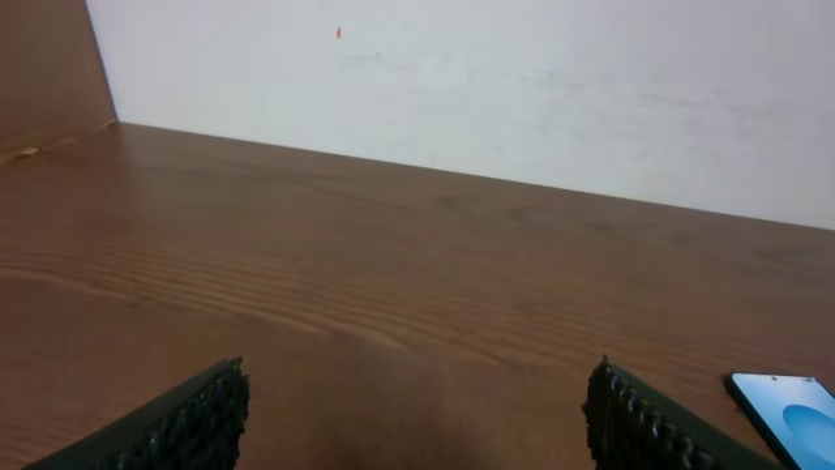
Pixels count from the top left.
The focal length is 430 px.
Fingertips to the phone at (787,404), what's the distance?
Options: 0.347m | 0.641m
0.347m
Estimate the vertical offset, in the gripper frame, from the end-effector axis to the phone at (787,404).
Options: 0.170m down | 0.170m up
0.170m down
